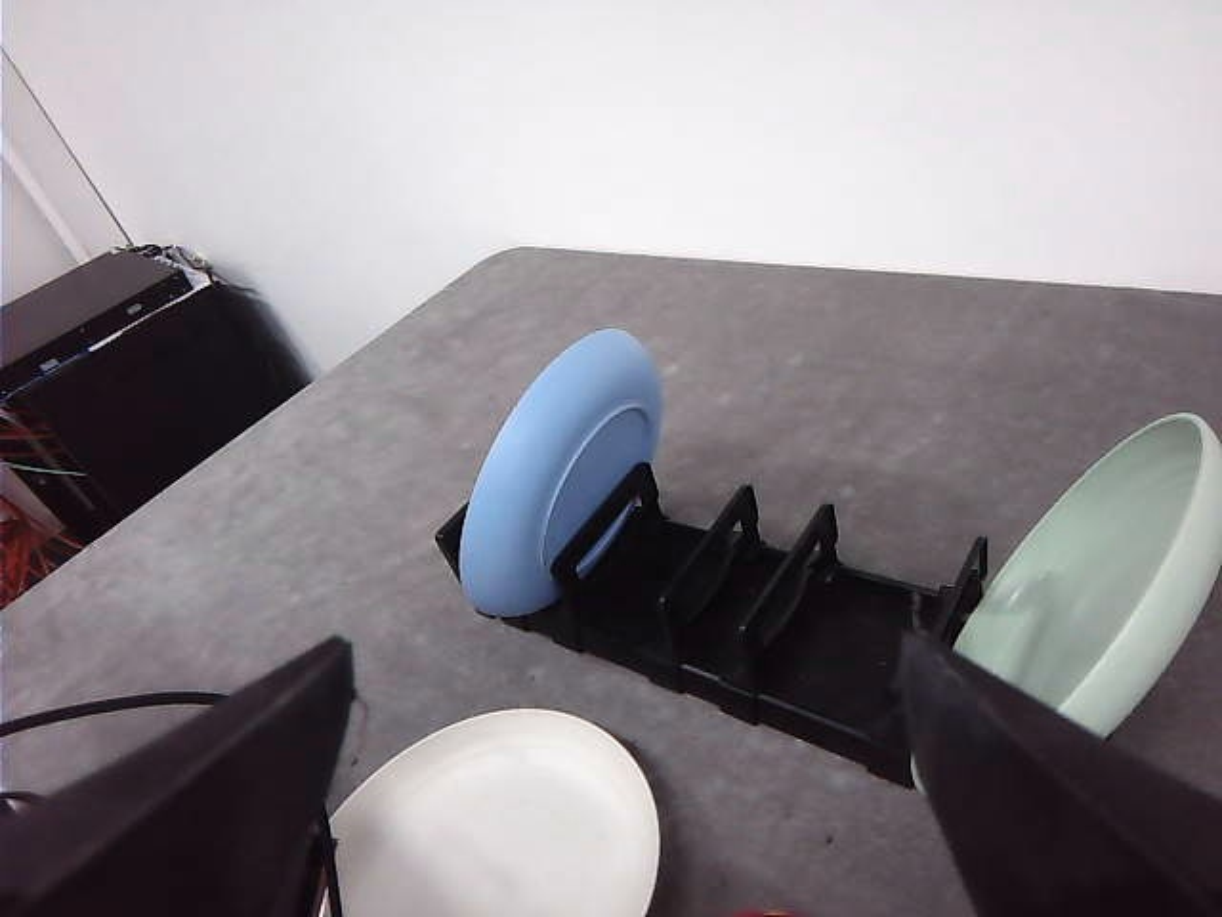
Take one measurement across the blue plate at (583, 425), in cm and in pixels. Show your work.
Physical size ~ 18.5 cm
Opposite edges: (469, 600), (642, 346)
Size in pixels = sqrt((642 - 469)**2 + (600 - 346)**2) = 307 px
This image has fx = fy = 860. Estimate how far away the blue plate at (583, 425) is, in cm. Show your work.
Distance from the camera = focal length * physical size / size in pixels = 860 * 18.5 / 307 = 51.8 cm
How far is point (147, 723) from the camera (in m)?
0.630
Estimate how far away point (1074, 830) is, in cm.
8.5
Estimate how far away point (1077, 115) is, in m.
0.652
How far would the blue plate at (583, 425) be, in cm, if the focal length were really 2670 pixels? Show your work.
Distance from the camera = focal length * physical size / size in pixels = 2670 * 18.5 / 307 = 160.9 cm
